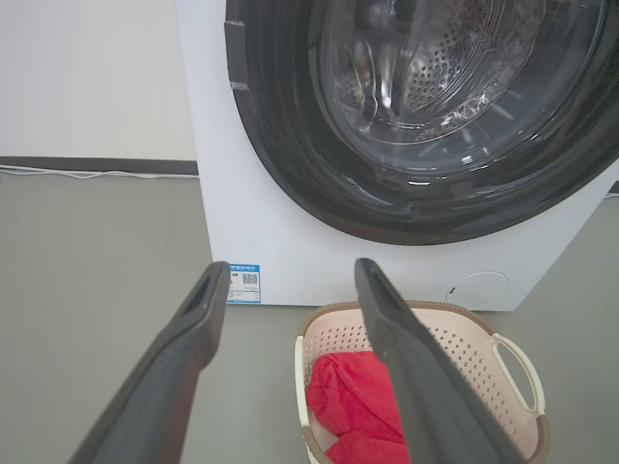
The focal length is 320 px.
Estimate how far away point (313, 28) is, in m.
0.352
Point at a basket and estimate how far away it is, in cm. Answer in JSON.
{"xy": [333, 332], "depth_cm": 54.8}
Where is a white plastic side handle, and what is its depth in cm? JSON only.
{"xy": [299, 342], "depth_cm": 44.8}
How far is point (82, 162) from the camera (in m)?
1.178
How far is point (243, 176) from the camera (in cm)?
48.1
